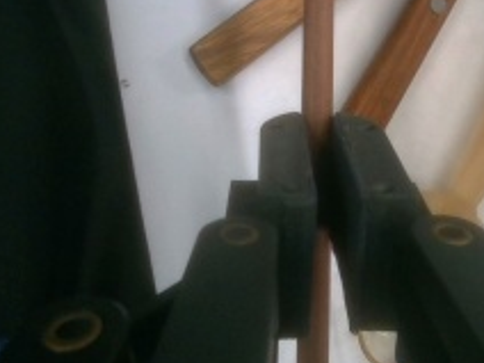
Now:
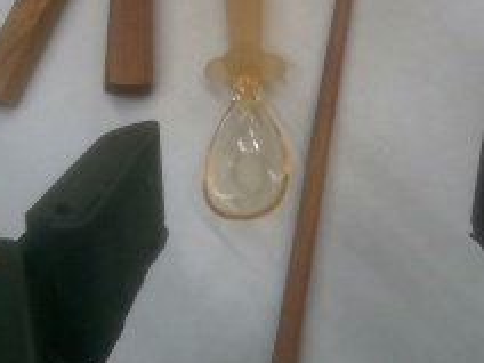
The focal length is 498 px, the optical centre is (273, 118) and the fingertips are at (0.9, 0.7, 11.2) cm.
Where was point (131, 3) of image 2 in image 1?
[396, 78]
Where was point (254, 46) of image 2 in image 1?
[471, 203]
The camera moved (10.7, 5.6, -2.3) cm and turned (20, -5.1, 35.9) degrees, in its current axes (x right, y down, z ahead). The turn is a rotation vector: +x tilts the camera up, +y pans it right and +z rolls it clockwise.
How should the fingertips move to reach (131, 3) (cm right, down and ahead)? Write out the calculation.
In image 1: (396, 78)
Lens distortion: small
Corrected for the turn = (396, 78) rotated by (-20, 5.1, -35.9) degrees = (448, 163)
Parallax in x = 448 − 131 = 317 px
Pixels from centre = 448 − 273 = 175 px
Depth = (focal length × move right − pixels from centre × move ahead) ÷ parallax = (498 × 10.7 − 175 × (-2.3)) ÷ 317 = (5328.6 − (-402.5)) ÷ 317 = 5731.1 ÷ 317 = 18.1 cm
Right of the camera = (x − centre x) × depth ÷ focal length = (131 − 273) × 18.1 ÷ 498 = -5.2 cm
Down from the camera = (y − centre y) × depth ÷ focal length = (3 − 118) × 18.1 ÷ 498 = -4.2 cm
From the fingertips = (right, down, depth) − fingertips = (-5.2, -4.2, 18.1) − (0.9, 0.7, 11.2) = (-6.1, -4.9, 6.9) cm
Between the fingers? no
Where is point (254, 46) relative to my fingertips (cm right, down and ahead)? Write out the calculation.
In image 1: (471, 203)
Lens distortion: small
Corrected for the turn = (471, 203) rotated by (-20, 5.1, -35.9) degrees = (611, 223)
Parallax in x = 611 − 254 = 357 px
Pixels from centre = 611 − 273 = 338 px
Depth = (focal length × move right − pixels from centre × move ahead) ÷ parallax = (498 × 10.7 − 338 × (-2.3)) ÷ 357 = (5328.6 − (-777.4)) ÷ 357 = 6106 ÷ 357 = 17.1 cm
Right of the camera = (x − centre x) × depth ÷ focal length = (254 − 273) × 17.1 ÷ 498 = -0.7 cm
Down from the camera = (y − centre y) × depth ÷ focal length = (46 − 118) × 17.1 ÷ 498 = -2.5 cm
From the fingertips = (right, down, depth) − fingertips = (-0.7, -2.5, 17.1) − (0.9, 0.7, 11.2) = (-1.6, -3.2, 5.9) cm
Between the fingers? no
